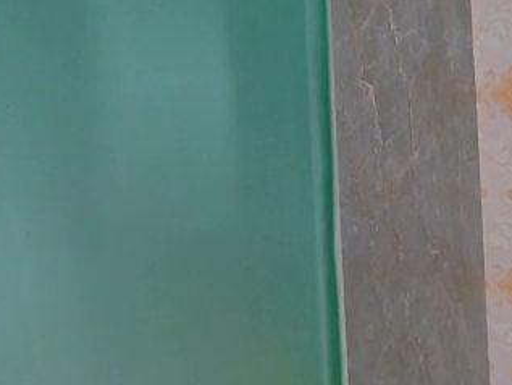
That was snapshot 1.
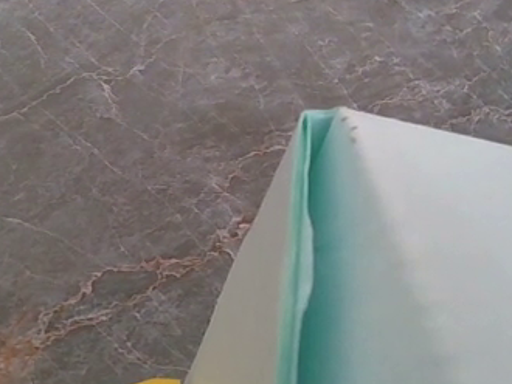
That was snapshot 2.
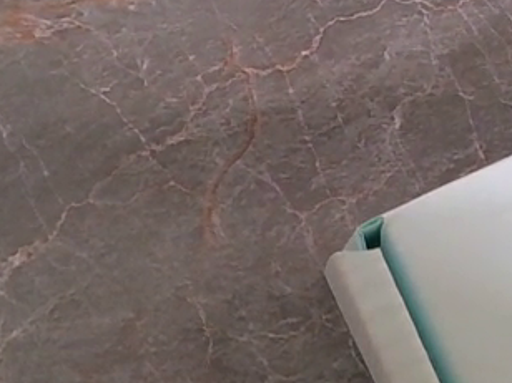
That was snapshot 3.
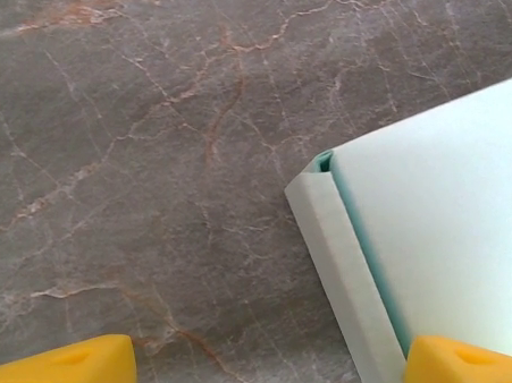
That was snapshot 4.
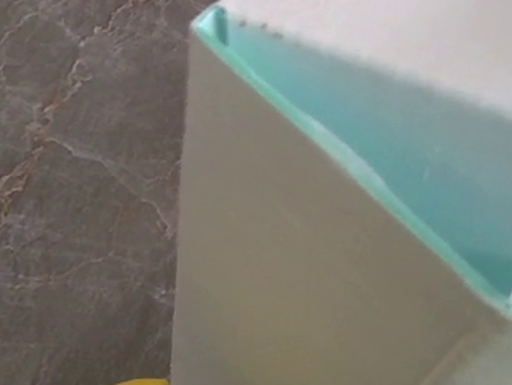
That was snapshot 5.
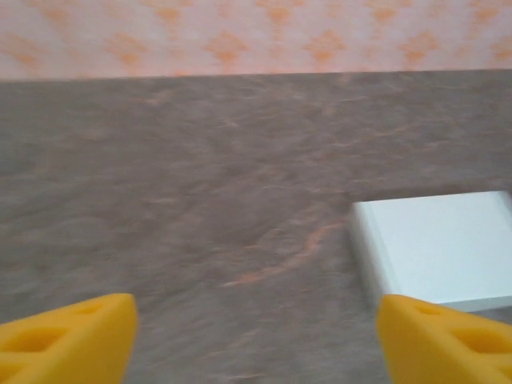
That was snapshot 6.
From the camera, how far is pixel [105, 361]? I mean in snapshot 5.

5.3 inches

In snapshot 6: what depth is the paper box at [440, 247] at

11.2 inches

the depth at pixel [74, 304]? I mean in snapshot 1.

7.2 inches

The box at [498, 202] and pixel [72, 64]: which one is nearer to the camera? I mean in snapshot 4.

the box at [498, 202]

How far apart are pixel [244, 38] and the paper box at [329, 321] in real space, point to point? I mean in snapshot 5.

1.3 inches

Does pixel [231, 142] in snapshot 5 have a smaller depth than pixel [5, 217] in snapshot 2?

yes

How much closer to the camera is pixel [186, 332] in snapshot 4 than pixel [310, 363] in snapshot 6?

5.5 inches

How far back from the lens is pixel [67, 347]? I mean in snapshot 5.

5.3 inches

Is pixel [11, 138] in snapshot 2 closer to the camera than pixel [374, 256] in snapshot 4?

no

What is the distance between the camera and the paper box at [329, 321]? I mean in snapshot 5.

2.6 inches

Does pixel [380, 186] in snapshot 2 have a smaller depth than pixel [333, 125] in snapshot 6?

yes

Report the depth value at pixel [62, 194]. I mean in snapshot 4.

5.2 inches

